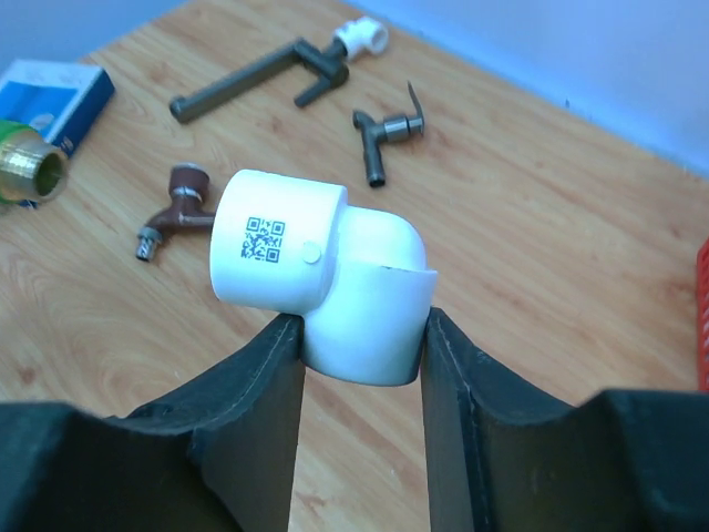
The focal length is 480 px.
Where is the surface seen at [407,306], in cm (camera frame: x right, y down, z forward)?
(1.4, 1.0, 12.2)

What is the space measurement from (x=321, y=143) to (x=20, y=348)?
0.352 meters

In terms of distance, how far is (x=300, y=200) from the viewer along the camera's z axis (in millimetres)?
119

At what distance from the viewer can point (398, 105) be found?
57.0 cm

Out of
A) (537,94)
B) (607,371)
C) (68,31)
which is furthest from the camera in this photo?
(68,31)

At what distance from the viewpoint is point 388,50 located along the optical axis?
626 millimetres

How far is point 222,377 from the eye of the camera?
92 mm

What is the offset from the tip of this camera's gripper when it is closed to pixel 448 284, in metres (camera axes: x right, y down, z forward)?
(0.091, 0.000, 0.291)

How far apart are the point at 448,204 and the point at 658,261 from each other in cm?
20.8

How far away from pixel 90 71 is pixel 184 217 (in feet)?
0.839

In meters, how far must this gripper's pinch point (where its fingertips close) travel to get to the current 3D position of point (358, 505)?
0.252

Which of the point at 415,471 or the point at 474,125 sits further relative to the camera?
the point at 474,125

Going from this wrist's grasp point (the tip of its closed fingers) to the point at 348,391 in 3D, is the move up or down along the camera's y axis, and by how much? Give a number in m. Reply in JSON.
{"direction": "down", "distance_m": 0.086}

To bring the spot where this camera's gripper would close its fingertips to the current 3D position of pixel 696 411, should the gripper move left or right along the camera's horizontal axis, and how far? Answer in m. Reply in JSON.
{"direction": "right", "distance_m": 0.029}

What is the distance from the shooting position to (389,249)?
120 millimetres

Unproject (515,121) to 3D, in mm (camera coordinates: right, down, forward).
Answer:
(190, -170, 553)

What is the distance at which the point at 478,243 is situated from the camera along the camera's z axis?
1.522ft

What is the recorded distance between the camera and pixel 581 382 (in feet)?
1.278

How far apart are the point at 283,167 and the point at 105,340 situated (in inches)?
9.63

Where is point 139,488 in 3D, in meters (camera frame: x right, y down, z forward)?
(-0.021, 0.022, 0.048)

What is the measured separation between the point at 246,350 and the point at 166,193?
443 mm

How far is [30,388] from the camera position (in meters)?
0.395

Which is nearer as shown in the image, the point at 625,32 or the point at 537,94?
the point at 625,32

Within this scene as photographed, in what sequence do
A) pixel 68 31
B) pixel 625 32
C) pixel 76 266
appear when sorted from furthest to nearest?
pixel 68 31 → pixel 625 32 → pixel 76 266

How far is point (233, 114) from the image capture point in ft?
1.856

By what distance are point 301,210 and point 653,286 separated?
433 millimetres
